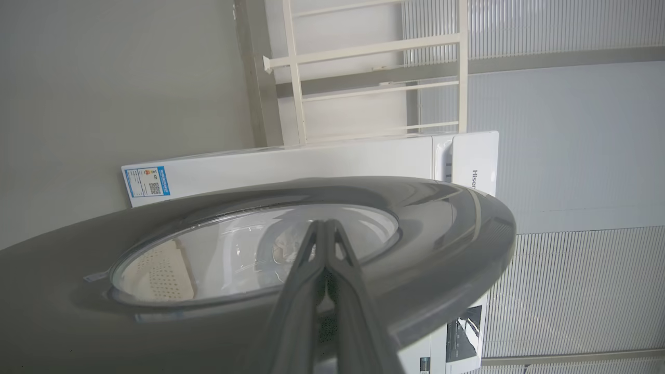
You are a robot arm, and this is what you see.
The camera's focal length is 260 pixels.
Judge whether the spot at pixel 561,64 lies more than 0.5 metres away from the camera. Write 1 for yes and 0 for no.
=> 1
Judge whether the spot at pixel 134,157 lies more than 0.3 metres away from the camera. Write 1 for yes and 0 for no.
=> 1
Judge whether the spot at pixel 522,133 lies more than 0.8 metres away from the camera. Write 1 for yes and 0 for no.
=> 1
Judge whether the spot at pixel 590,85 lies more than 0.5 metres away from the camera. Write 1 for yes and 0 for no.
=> 1
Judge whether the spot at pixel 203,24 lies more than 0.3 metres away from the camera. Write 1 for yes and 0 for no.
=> 1
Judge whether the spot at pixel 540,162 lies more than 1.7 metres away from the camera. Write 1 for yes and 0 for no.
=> 0
